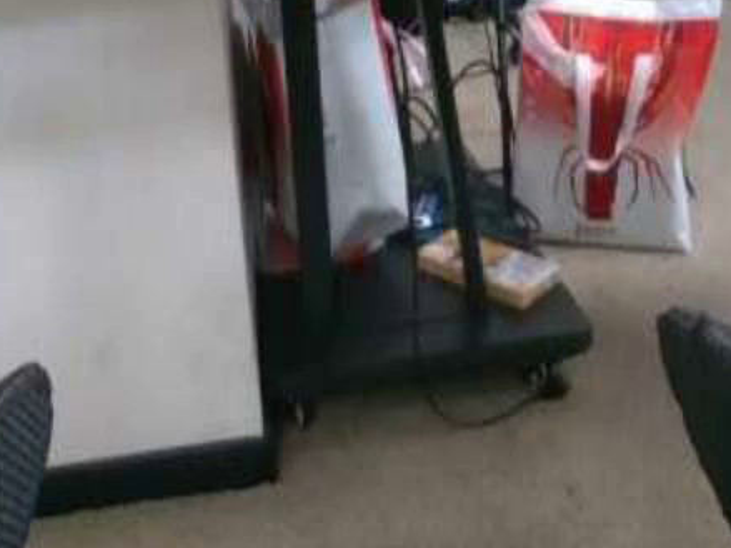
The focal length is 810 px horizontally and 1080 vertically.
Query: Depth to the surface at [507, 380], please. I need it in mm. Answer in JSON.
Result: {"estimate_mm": 1121}
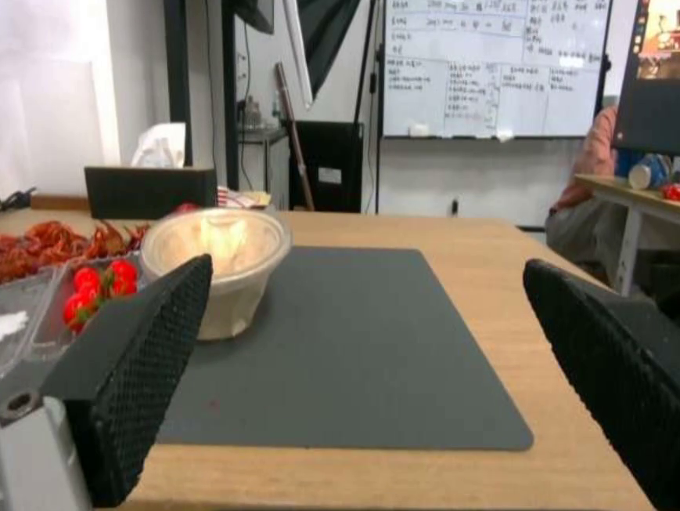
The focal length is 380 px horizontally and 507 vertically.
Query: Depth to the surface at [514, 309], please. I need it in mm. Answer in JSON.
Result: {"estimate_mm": 448}
